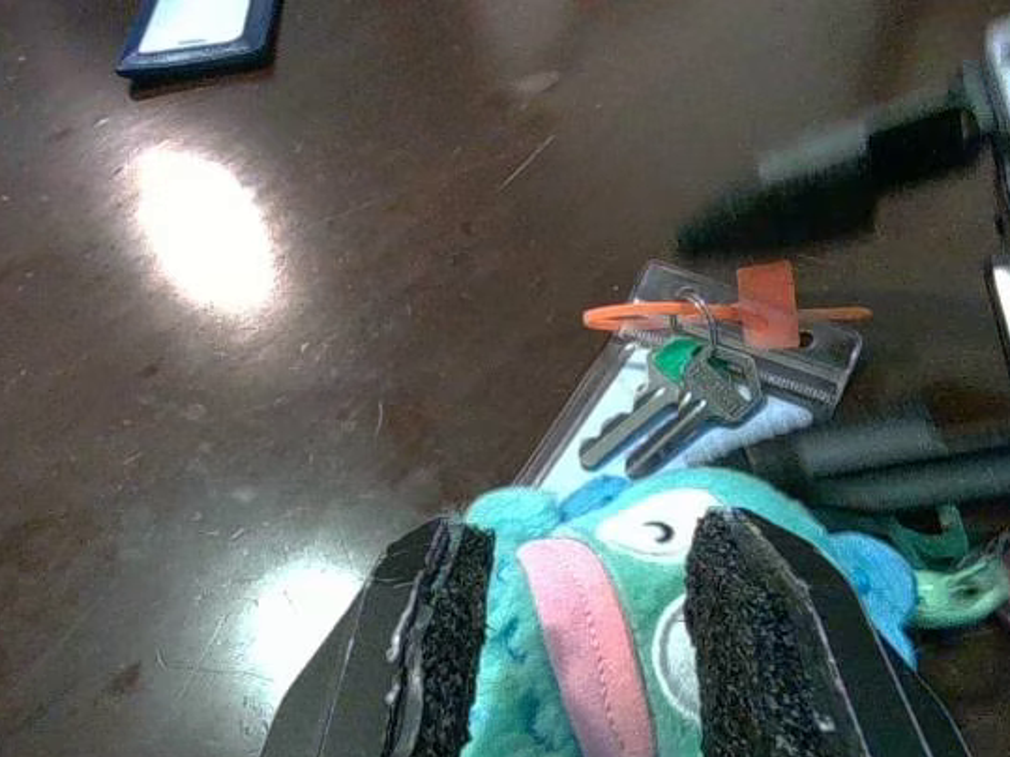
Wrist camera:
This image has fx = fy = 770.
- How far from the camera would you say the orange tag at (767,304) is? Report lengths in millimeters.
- 205 millimeters.
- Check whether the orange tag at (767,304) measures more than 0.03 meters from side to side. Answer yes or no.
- No.
